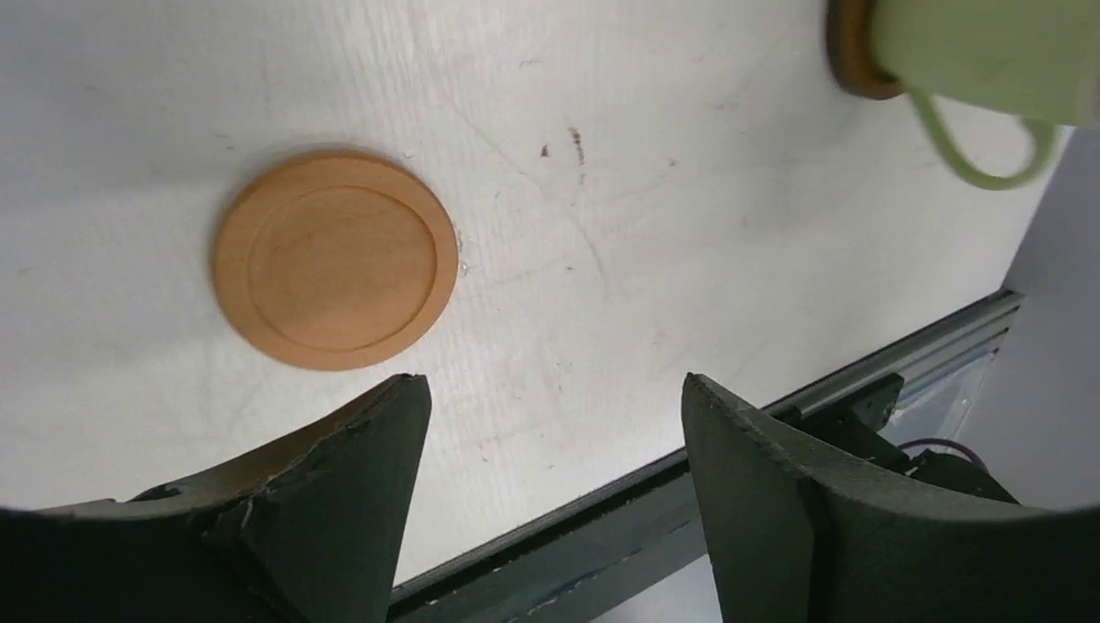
The camera sees the pale green mug located at column 1002, row 55 at a depth of 9.1 inches.
The round brown coaster located at column 334, row 245 is approximately 3.5 inches in width.
The camera sees the round brown coaster located at column 334, row 245 at a depth of 8.3 inches.
